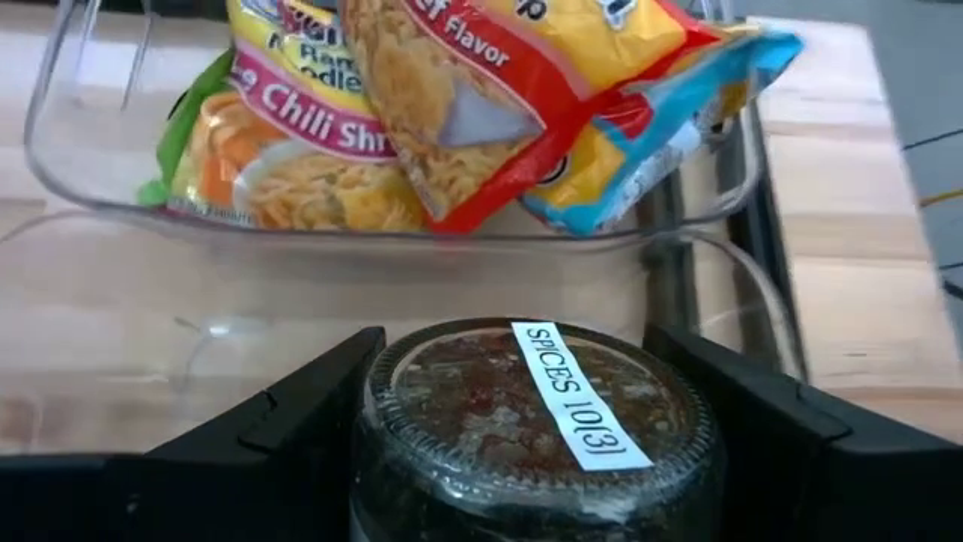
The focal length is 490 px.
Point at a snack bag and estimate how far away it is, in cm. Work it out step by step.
Pixel: (276, 140)
Edges: (290, 36), (290, 228)
Size in pixels = 228 − 36 = 192 px
True size ≈ 7.0 cm
Depth = focal length × true size ÷ size in pixels = 490 × 7.0 ÷ 192 = 17.9 cm
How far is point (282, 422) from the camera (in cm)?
6.6
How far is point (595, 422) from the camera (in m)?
0.08
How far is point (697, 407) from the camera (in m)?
0.08
